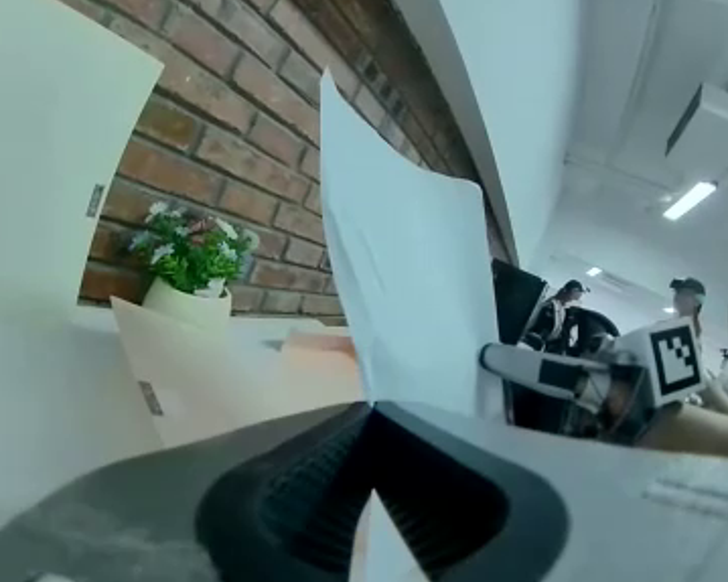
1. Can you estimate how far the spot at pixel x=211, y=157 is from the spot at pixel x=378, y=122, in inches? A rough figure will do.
roughly 16 in
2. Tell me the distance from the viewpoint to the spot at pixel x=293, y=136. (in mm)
roughly 483 mm
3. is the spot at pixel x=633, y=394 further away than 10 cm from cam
yes
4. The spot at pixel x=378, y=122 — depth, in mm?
roughly 629 mm
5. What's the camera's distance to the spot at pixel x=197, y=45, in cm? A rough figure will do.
roughly 29 cm
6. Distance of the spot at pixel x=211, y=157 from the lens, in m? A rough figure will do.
roughly 0.39 m
